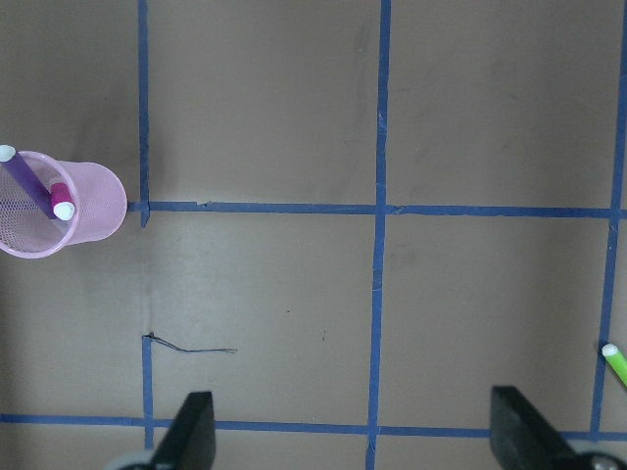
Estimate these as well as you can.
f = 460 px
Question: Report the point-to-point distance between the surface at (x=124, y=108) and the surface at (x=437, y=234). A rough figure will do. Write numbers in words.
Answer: thirty-five centimetres

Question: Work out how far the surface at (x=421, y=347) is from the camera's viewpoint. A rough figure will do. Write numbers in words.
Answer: forty-nine centimetres

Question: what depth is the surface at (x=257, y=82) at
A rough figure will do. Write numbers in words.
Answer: forty-six centimetres

